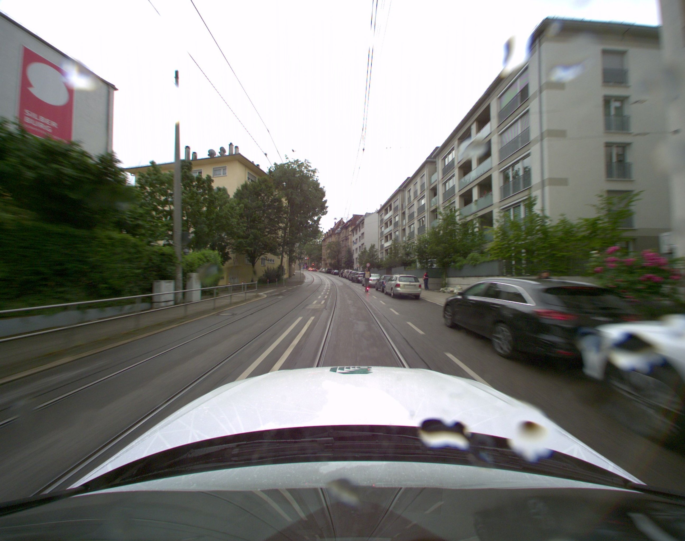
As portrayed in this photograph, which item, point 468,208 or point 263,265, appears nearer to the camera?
point 468,208

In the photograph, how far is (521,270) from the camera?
549 inches

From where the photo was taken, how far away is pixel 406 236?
4115 centimetres

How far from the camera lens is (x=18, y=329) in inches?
242

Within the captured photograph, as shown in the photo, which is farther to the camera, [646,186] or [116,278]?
[646,186]

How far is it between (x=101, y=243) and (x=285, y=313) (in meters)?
6.10

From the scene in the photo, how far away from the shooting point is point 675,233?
8.38 m

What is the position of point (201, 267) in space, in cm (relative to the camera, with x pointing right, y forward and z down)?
(-796, 1397, -9)

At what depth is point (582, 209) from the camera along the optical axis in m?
14.7

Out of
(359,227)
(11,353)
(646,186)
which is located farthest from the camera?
(359,227)

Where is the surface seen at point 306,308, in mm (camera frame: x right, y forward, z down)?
(-1688, 10675, 1630)

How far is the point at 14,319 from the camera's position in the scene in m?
6.09

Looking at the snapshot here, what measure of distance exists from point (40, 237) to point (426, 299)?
15.3m

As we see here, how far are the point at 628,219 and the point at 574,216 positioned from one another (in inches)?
139

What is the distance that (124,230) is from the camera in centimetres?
1046

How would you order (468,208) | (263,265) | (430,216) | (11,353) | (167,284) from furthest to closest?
(263,265), (430,216), (468,208), (167,284), (11,353)

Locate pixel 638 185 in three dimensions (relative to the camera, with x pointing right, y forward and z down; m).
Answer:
(16.97, 14.92, -4.83)

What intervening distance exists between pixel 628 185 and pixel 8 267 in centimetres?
2621

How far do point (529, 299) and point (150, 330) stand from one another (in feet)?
28.3

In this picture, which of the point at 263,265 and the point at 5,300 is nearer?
the point at 5,300

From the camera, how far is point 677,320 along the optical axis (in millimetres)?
2615

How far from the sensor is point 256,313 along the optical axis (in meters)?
9.74

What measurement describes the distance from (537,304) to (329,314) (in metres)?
6.50
